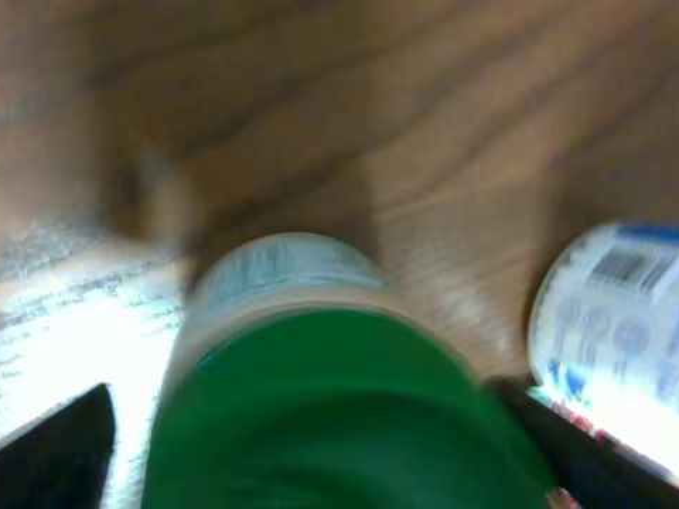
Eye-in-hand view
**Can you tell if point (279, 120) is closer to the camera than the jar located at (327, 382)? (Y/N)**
N

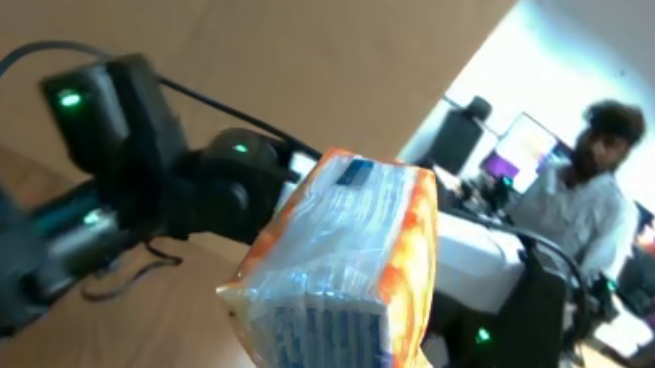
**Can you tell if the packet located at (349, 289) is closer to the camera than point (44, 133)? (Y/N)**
Y

